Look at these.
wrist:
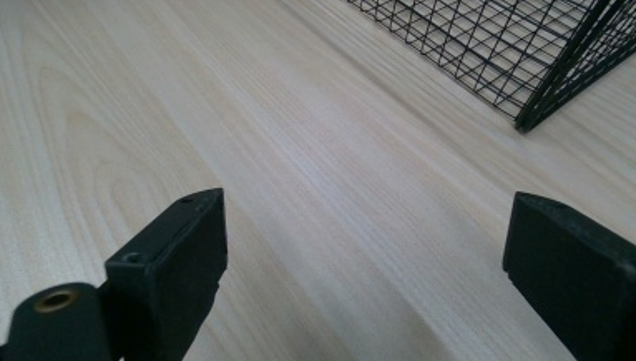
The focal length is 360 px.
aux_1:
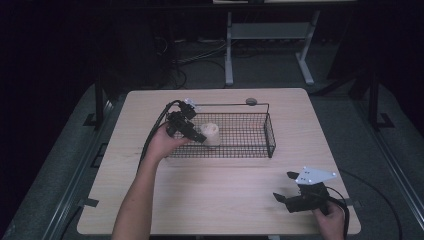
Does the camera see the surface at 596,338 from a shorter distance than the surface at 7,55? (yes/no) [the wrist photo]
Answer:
Yes.
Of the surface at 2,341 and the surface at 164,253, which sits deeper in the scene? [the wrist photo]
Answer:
The surface at 2,341.
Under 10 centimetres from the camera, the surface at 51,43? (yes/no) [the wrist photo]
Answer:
No.
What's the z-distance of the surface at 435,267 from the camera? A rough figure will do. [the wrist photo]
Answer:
About 14 centimetres.
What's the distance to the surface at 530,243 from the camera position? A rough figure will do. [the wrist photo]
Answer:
About 8 centimetres.
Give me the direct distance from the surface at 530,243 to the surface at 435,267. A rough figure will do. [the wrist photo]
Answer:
About 6 centimetres.
